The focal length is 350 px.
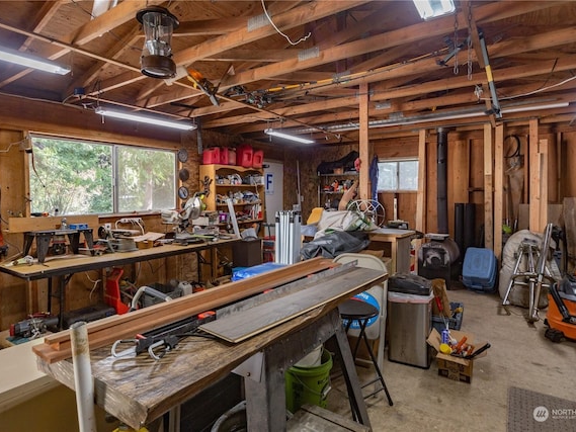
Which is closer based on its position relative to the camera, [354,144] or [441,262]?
[441,262]

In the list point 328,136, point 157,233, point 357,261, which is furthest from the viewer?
point 328,136

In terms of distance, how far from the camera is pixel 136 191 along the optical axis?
5.11 meters

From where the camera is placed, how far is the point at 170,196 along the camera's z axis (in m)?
5.67

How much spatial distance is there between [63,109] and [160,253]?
2.19 m

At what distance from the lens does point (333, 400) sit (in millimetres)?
2510

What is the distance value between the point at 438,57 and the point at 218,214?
3.73m

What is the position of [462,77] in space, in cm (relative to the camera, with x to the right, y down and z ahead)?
(184, -147, 370)

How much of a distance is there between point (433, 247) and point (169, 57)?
4856 mm

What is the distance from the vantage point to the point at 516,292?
4791 millimetres

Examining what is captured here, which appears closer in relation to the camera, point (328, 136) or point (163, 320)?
point (163, 320)

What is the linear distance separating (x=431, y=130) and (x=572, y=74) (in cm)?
274

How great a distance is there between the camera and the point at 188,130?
5593mm

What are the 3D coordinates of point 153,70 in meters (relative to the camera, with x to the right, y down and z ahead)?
(-0.80, -0.87, 2.06)

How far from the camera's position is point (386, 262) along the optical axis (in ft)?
10.6

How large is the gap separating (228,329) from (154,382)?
35 centimetres

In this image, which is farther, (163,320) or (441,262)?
(441,262)

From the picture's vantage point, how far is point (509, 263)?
4998 mm

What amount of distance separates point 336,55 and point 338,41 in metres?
0.13

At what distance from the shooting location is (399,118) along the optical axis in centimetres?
543

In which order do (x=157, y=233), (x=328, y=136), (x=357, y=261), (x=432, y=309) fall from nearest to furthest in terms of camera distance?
(x=357, y=261) → (x=432, y=309) → (x=157, y=233) → (x=328, y=136)

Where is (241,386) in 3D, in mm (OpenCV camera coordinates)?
(-269, 988, 2003)

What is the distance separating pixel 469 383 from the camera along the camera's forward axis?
2769 millimetres
